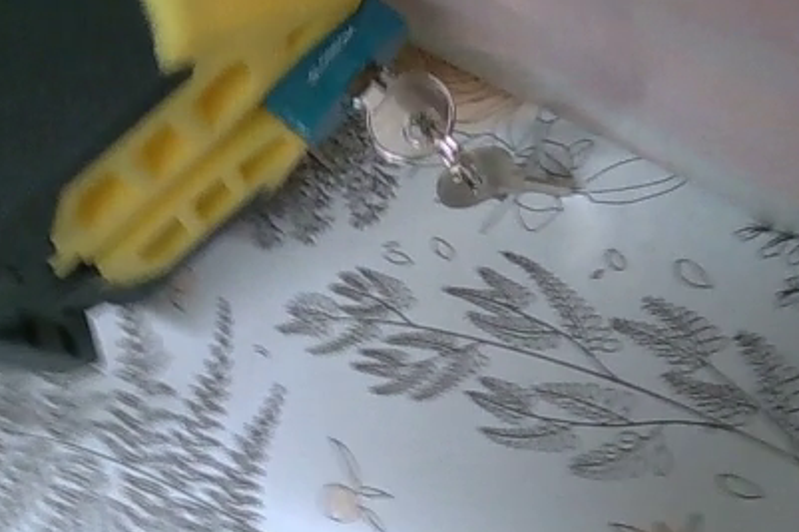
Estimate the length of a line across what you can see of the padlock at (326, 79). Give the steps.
Actual span ≈ 2.4 cm
Opposite edges: (290, 124), (388, 6)
Span in pixels = √((388 - 290)² + (124 - 6)²) = 153 px
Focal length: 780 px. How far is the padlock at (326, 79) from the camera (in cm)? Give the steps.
Depth = focal length × actual span / span in pixels = 780 × 2.4 / 153 = 12.2 cm
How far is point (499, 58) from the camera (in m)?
0.139
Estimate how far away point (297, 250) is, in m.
0.183
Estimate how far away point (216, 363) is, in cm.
19.2
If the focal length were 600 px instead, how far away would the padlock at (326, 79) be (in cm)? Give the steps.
Depth = focal length × actual span / span in pixels = 600 × 2.4 / 153 = 9.4 cm
